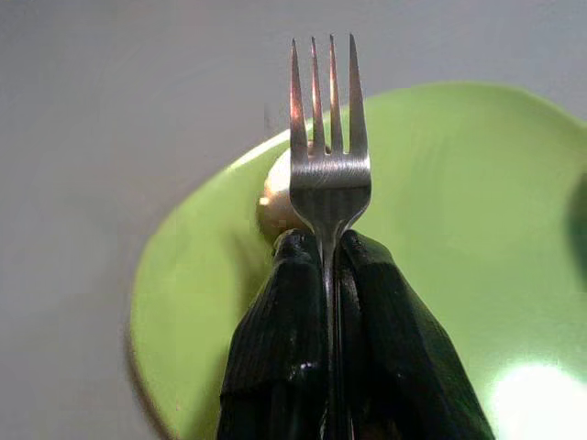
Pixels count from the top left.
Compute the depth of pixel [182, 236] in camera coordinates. I'd say 18 centimetres.
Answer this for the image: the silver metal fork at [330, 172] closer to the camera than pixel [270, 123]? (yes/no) Yes.
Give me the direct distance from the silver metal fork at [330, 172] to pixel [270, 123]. Just about 13 centimetres.
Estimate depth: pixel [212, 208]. I'd say 19 centimetres.
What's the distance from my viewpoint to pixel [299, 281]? Roughly 7 centimetres from the viewpoint.
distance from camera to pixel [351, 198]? Approximately 11 centimetres.
